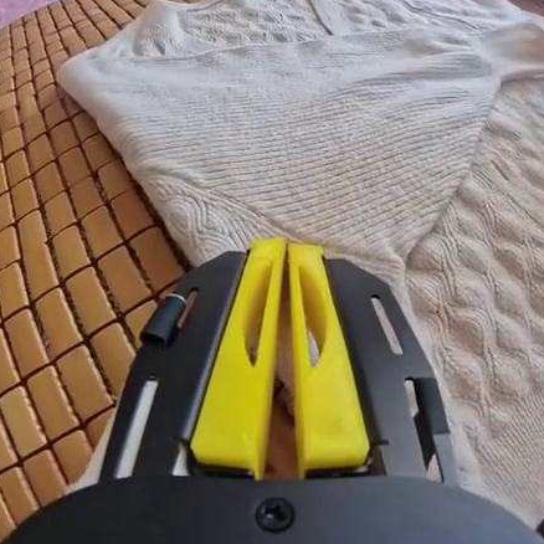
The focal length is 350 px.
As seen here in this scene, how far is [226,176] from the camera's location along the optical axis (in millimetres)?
249

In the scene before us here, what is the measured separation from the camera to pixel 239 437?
0.218 feet

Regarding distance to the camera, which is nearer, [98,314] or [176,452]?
[176,452]

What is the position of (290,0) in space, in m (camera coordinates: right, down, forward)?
(0.023, -0.389, 0.410)

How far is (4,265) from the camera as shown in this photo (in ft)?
0.780

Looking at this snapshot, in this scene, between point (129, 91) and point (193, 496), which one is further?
point (129, 91)

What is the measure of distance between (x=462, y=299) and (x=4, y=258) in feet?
1.132

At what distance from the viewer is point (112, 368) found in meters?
0.205

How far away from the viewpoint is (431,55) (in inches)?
13.04

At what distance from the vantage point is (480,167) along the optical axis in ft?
0.817

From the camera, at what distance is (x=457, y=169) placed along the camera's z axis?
247 millimetres

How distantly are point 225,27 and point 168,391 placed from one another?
1.446 ft

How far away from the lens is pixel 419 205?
0.236 metres

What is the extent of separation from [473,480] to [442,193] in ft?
0.641

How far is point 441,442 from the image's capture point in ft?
0.210

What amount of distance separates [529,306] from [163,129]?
1.021 feet

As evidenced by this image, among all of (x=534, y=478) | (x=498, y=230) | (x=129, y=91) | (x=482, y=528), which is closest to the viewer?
(x=482, y=528)

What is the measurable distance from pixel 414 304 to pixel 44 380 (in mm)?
246

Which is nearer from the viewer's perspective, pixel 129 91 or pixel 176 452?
pixel 176 452

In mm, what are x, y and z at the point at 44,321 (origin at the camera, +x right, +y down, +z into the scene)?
(-160, 37, 217)

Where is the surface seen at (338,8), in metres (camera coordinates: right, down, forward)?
(0.090, -0.365, 0.395)

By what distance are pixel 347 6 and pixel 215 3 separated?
0.189 meters

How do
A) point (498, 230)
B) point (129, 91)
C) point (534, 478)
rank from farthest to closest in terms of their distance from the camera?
point (129, 91) → point (498, 230) → point (534, 478)
